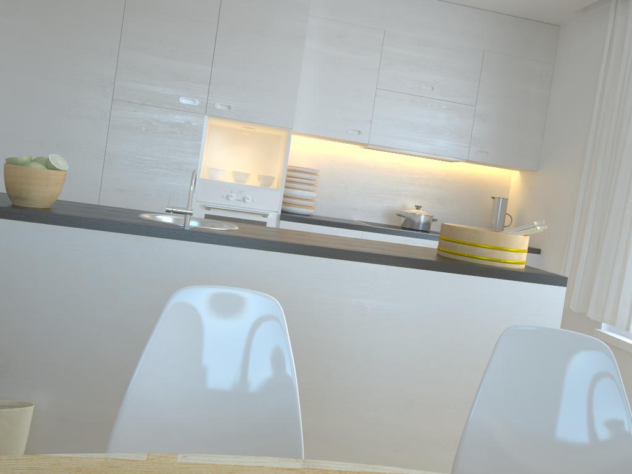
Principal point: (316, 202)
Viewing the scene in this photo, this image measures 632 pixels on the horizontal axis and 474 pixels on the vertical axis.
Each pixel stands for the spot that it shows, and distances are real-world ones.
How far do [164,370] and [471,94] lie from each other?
357cm

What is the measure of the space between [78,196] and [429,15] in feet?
9.25

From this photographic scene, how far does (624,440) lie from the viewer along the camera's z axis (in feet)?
4.11

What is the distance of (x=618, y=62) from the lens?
3.50 metres

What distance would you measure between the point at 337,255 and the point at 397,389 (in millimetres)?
573

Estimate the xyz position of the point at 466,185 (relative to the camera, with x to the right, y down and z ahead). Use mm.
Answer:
(1278, -145, 4645)

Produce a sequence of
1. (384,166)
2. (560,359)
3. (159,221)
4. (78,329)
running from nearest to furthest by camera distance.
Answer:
(560,359)
(78,329)
(159,221)
(384,166)

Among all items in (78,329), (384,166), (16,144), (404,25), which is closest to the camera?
(78,329)

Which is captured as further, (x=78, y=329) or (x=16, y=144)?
(x=16, y=144)

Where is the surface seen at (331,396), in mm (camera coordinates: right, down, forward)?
(57, 727, 2048)

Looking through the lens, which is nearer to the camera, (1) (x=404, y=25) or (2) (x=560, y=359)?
(2) (x=560, y=359)

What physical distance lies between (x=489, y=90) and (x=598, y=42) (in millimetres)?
791

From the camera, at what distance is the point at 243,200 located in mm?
3766

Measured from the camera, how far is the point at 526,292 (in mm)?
2165

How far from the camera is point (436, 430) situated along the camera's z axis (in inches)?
83.7

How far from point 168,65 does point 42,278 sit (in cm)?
211

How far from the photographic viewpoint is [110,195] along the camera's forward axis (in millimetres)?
3595

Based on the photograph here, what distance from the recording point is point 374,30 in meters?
4.05

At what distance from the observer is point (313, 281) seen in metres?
2.02

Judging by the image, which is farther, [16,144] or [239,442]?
[16,144]

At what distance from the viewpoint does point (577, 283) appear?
3509 mm

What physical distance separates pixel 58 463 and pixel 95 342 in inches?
47.6

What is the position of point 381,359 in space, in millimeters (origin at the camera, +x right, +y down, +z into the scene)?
(247, 597, 2076)
